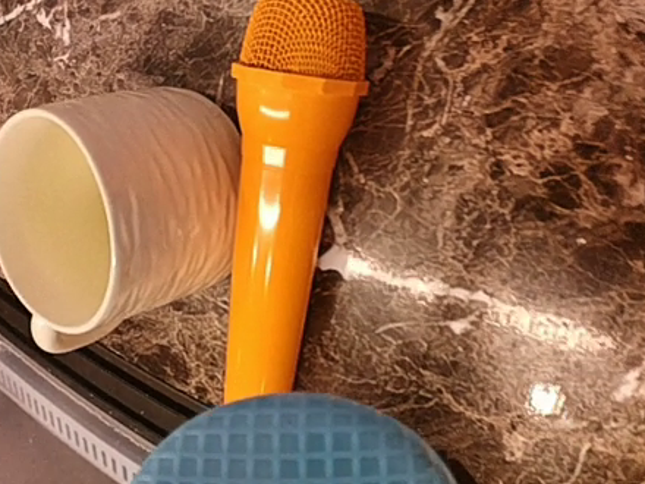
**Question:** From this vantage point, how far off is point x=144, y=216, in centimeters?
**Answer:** roughly 16.2 centimeters

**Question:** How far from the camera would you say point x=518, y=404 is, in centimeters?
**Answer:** roughly 19.6 centimeters

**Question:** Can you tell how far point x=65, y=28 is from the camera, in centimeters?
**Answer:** roughly 25.7 centimeters

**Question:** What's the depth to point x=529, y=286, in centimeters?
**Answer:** roughly 18.4 centimeters

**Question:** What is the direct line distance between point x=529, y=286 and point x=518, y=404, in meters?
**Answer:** roughly 0.053 meters

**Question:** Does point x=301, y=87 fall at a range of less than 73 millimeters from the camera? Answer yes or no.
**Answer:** no

